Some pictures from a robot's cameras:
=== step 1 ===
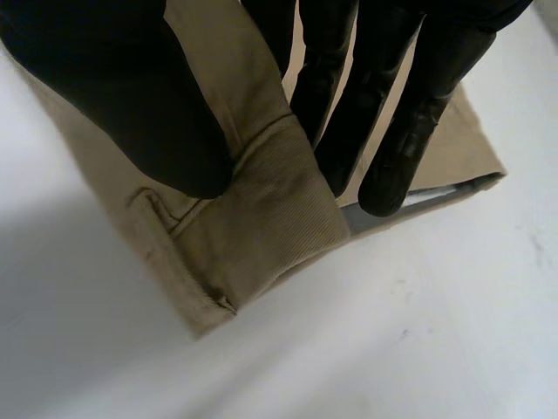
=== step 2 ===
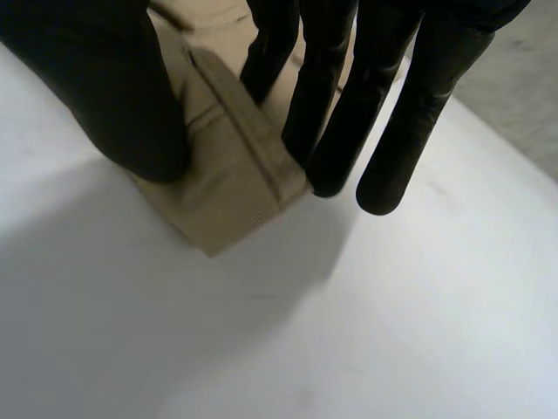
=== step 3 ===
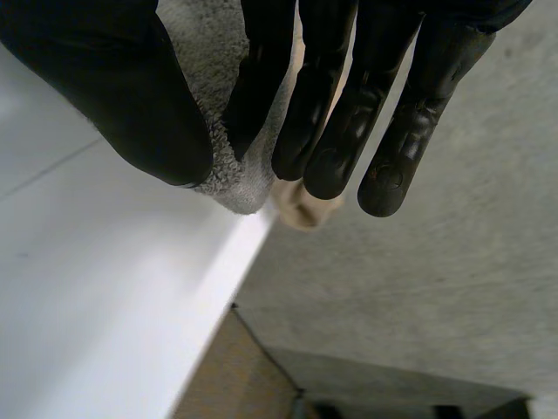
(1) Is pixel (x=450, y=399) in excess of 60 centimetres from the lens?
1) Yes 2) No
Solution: 1
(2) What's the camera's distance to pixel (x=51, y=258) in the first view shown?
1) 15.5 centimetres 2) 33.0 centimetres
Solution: 1
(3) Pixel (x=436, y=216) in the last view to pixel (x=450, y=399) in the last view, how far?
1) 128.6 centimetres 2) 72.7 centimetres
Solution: 2
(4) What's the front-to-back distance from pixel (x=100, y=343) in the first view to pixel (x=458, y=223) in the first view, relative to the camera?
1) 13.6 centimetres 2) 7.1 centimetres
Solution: 1
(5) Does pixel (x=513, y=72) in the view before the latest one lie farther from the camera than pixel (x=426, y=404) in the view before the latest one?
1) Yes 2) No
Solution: 1
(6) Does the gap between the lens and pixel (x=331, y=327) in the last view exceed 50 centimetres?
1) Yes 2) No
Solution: 1
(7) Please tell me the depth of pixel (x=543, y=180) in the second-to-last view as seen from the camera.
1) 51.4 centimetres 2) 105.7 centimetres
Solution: 1
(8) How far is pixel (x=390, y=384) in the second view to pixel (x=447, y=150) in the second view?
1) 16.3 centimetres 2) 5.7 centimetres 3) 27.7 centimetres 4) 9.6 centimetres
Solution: 3
